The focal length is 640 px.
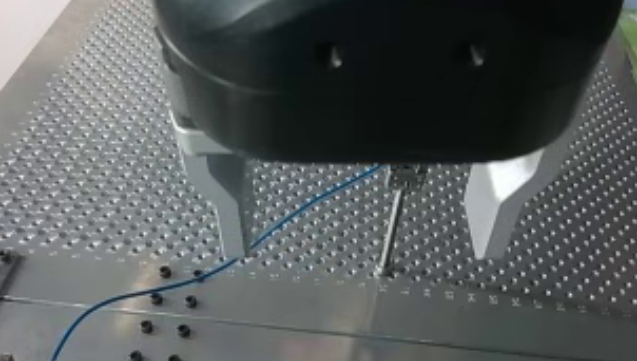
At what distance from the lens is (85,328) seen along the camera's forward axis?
0.519 meters

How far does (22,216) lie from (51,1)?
1226mm

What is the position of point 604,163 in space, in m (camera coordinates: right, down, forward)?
(0.329, -0.019, 0.743)

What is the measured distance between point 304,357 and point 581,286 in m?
0.273

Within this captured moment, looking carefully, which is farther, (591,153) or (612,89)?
(612,89)

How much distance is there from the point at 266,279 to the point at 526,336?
0.231 metres

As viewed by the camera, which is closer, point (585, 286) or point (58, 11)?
point (585, 286)

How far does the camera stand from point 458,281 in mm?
589

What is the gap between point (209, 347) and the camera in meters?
0.514

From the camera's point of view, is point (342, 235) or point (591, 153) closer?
point (342, 235)

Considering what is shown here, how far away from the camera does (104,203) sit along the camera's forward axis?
0.632m

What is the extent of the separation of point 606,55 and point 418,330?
59.7cm

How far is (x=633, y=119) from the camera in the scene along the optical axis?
817mm

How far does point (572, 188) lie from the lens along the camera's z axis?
70.3 centimetres

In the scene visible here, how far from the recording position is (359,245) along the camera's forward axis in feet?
2.016

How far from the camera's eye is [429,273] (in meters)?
0.594

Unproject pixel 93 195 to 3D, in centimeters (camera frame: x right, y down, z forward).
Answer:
(-22.4, 1.5, 64.0)

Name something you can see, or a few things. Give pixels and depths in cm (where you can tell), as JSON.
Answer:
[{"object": "thin post", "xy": [393, 224], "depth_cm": 55.4}, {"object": "cable", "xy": [188, 279]}]
